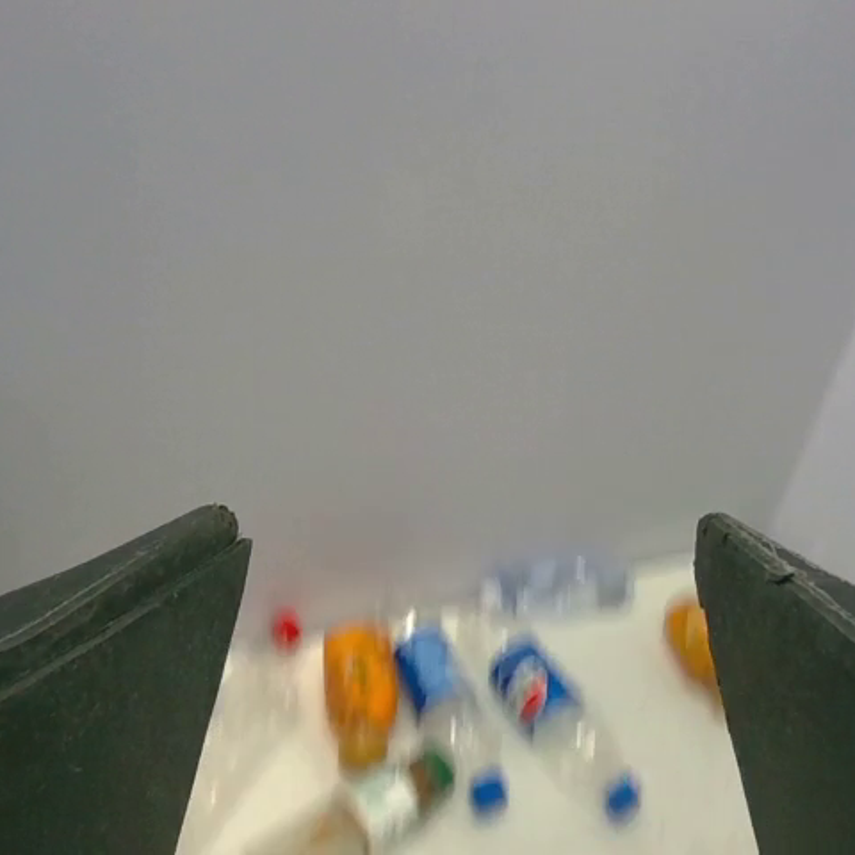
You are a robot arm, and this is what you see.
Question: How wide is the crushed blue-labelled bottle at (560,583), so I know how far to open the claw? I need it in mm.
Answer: 68 millimetres wide.

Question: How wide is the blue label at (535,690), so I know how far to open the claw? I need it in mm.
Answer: 57 millimetres wide.

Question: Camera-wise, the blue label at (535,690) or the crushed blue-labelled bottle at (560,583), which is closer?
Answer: It looks like the blue label is nearer.

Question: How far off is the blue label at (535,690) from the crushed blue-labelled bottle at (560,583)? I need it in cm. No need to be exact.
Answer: Just about 18 centimetres.

